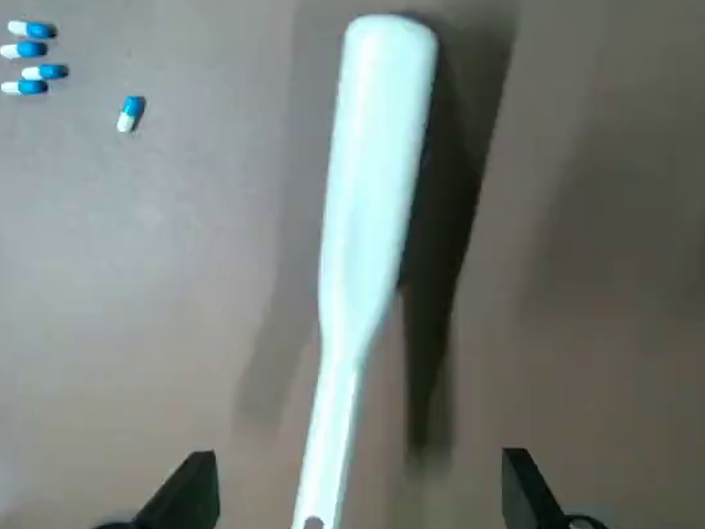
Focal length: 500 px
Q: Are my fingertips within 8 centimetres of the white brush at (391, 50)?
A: no
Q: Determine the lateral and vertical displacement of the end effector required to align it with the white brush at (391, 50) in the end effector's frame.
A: right: 0.8 centimetres and up: 14.5 centimetres
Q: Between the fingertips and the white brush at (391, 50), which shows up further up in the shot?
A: the white brush at (391, 50)
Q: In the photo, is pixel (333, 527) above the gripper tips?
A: no
